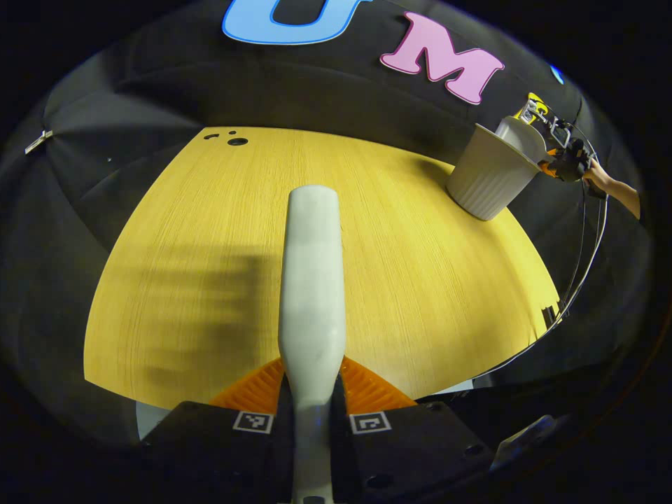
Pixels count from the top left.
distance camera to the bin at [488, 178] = 433 mm
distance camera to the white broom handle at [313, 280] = 117 mm
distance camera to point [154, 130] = 383 mm
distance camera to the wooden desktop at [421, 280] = 340 mm
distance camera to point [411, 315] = 294 mm
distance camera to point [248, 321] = 230 mm
